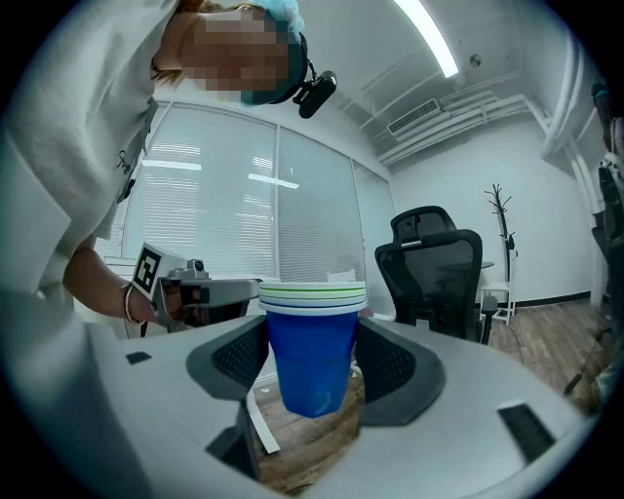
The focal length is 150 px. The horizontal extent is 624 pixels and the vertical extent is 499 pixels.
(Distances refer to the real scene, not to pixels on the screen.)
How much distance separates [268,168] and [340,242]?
1008mm

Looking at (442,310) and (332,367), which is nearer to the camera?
(332,367)

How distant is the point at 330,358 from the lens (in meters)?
0.071

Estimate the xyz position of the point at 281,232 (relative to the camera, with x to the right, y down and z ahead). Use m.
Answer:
(-0.248, -0.097, 1.166)

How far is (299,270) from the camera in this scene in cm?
121.4

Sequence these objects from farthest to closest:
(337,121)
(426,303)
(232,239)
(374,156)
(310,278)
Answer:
(374,156) > (337,121) > (310,278) > (232,239) > (426,303)

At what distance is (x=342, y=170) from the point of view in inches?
69.53

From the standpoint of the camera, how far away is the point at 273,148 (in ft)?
4.085

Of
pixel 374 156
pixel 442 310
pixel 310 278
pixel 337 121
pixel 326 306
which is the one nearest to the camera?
pixel 326 306

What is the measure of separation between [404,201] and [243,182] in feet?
8.732

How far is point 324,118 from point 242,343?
8.340 feet

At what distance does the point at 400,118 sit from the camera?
66.08 inches

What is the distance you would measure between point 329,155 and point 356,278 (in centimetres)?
151.8

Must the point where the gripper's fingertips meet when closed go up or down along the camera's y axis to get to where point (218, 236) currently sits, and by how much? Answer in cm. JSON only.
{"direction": "up", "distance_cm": 10.9}

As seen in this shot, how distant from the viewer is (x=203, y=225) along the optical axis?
860mm

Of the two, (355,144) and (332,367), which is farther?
(355,144)

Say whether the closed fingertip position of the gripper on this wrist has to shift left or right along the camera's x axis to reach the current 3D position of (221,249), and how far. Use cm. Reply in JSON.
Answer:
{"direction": "left", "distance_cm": 60.8}

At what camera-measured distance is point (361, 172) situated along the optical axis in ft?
6.629

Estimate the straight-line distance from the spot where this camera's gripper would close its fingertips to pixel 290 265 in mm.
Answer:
1085

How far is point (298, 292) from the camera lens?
0.070 meters

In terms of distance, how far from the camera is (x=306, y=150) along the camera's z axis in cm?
147.0

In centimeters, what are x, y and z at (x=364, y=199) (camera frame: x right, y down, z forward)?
(71.7, -62.5, 192.6)

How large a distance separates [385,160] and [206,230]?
10.012ft

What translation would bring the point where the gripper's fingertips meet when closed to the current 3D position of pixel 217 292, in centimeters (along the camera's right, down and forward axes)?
(-10.6, 0.5, 4.8)

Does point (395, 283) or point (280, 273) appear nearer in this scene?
point (395, 283)

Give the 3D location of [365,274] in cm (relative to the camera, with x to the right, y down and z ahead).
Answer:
(63.6, 35.9, 169.5)

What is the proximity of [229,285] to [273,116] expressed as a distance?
1.850 metres
